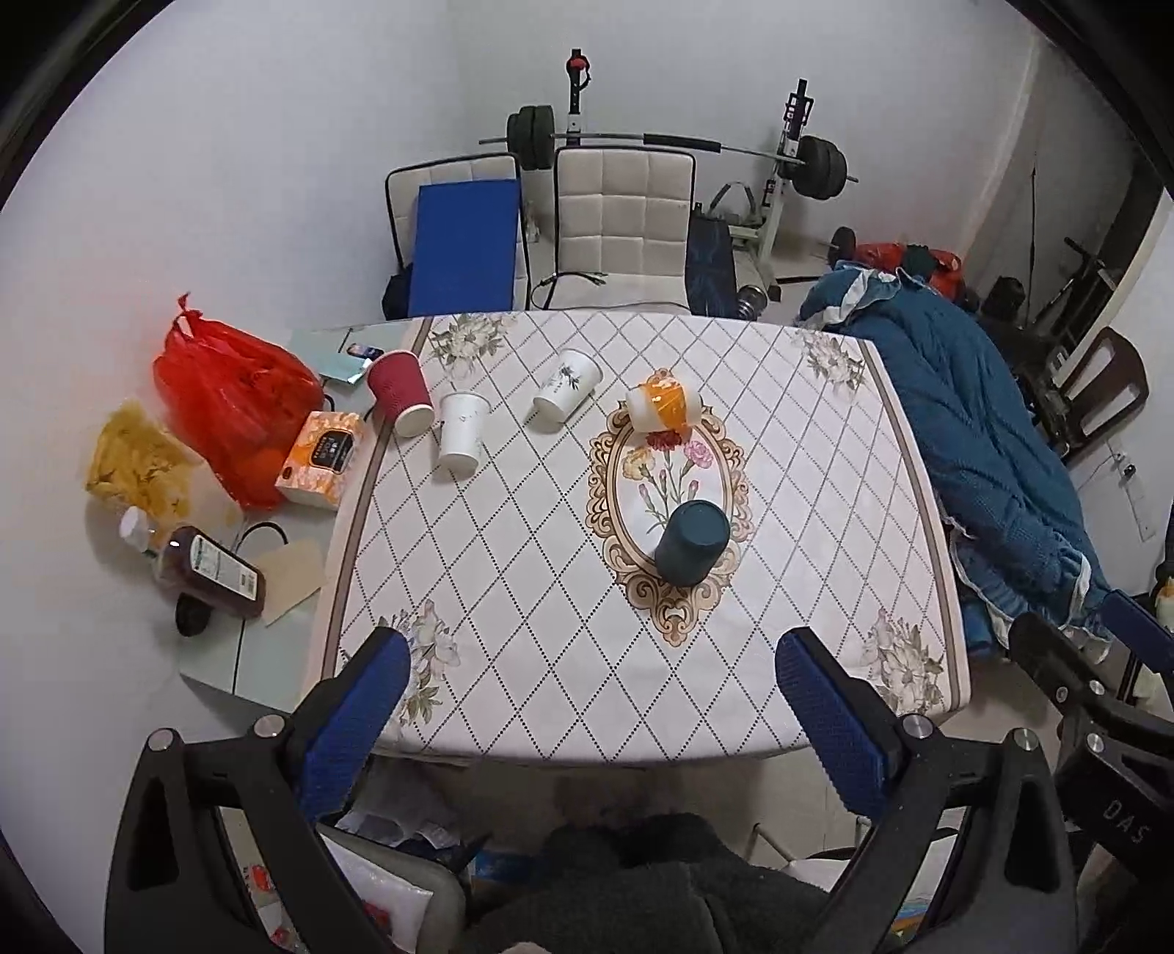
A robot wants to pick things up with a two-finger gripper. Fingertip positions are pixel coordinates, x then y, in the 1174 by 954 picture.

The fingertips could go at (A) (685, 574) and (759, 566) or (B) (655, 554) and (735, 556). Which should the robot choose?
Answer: B

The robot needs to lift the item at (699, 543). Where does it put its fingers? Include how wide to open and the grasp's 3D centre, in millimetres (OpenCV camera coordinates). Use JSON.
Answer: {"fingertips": [[658, 520], [730, 557]], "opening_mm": 84, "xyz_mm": [108, 42, 453]}

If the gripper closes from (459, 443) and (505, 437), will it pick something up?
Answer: No

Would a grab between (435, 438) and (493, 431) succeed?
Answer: Yes

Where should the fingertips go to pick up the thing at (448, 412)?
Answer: [[437, 435], [491, 431]]

